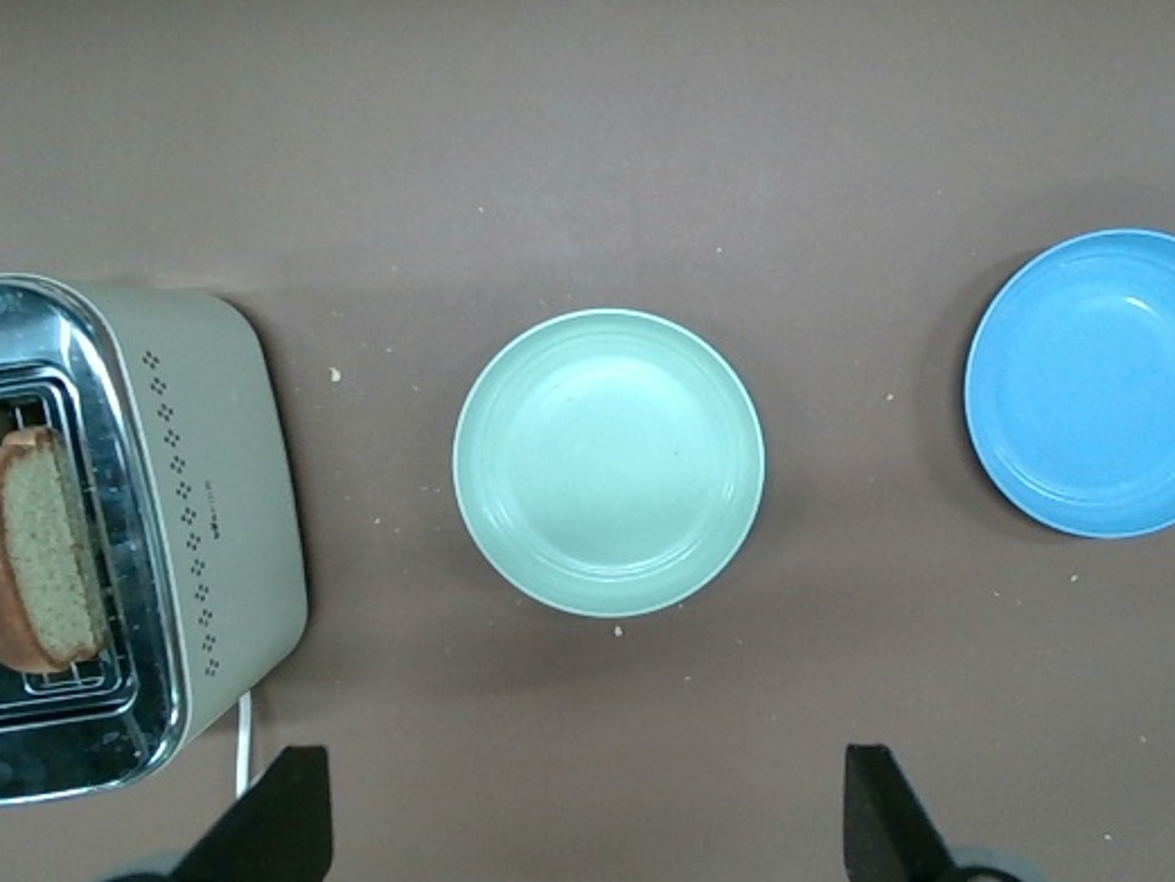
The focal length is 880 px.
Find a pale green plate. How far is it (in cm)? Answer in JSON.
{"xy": [610, 461], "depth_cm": 57.7}
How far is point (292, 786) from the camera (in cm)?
13.5
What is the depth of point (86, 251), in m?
0.566
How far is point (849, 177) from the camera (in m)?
0.565
